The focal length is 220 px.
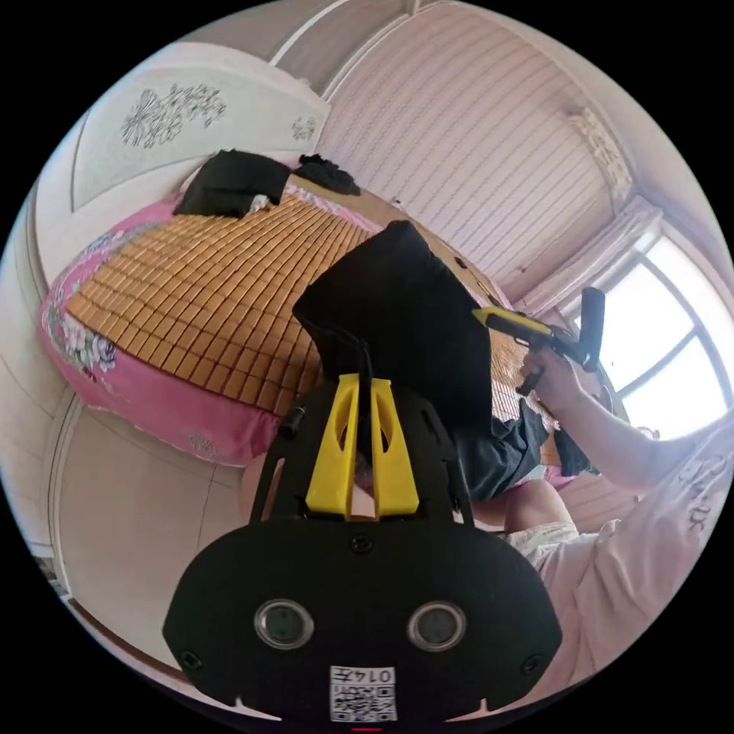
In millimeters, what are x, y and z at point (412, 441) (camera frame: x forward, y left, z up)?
(82, -18, -27)

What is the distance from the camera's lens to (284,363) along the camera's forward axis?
307 mm

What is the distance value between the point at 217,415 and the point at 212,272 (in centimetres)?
27.0

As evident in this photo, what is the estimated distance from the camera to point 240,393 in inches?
9.87

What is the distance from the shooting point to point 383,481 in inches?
2.67

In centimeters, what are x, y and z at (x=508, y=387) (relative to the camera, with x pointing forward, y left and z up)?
(73.7, -55.0, -5.1)

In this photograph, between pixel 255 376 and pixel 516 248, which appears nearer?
pixel 255 376

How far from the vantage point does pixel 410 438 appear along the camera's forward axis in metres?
0.083

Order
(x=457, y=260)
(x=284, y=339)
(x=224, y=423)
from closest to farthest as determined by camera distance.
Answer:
(x=224, y=423) < (x=284, y=339) < (x=457, y=260)

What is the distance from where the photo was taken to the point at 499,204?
136.8 centimetres

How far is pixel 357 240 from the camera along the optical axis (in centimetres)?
69.2

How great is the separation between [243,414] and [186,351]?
0.122 meters

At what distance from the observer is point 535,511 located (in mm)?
424

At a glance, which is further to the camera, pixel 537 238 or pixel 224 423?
pixel 537 238

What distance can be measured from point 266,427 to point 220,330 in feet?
0.529

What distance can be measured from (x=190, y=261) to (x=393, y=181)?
1.861 metres

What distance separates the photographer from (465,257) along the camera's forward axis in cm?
187.8

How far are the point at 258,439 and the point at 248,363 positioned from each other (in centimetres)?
10.7

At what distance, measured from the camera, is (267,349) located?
302mm

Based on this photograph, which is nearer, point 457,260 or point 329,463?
point 329,463

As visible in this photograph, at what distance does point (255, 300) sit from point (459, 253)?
2052mm

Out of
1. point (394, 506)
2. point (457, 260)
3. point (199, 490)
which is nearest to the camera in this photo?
point (394, 506)

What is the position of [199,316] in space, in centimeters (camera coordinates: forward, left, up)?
(26.2, 25.9, 8.8)
